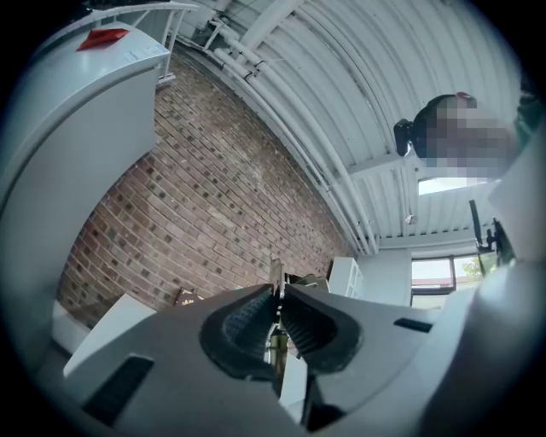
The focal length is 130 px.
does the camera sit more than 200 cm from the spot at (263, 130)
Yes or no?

No.

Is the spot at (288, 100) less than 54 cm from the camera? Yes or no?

No.

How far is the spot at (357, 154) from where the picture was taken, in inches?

That's 53.3 in.

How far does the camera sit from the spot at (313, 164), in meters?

Roughly 1.346 m from the viewpoint.

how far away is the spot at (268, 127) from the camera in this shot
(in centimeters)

The depth is 123.3 cm.

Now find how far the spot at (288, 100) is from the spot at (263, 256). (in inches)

Around 61.4 in.

